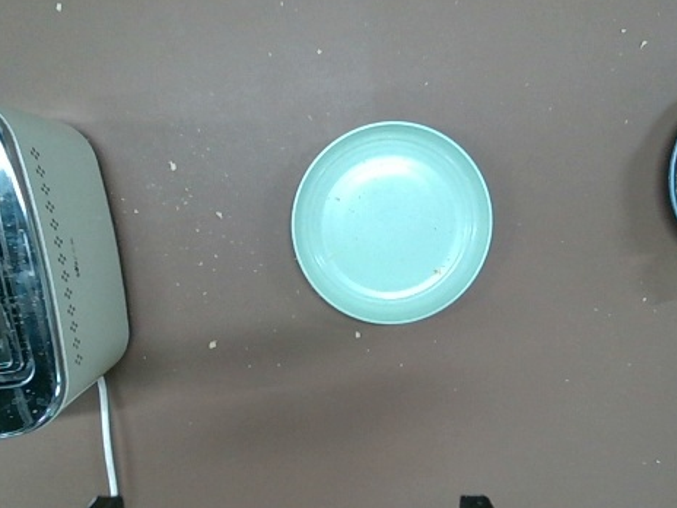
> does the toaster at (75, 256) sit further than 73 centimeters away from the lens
No.
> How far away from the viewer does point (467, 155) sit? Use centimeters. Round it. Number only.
56
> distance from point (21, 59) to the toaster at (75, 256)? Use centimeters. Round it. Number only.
23
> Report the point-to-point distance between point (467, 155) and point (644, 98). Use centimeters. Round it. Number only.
20
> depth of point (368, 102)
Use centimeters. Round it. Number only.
57
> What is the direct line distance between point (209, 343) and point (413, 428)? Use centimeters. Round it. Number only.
24
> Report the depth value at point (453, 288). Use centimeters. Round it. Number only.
58
